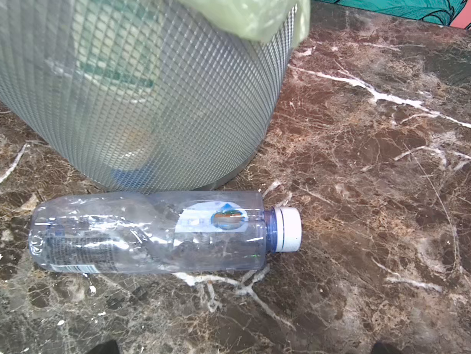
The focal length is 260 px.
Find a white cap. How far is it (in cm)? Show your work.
Pixel: (290, 229)
Endpoints: (287, 207), (288, 251)
Size in the image = √((288 − 287)² + (251 − 207)²) = 44 px
True size ≈ 3.0 cm
Distance = focal length × true size ÷ size in the image = 260 × 3.0 ÷ 44 = 17.7 cm
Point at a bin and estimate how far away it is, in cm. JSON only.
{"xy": [116, 92], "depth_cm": 12.1}
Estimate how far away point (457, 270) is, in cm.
22.6
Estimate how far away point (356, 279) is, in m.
0.217
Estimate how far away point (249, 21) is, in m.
0.083
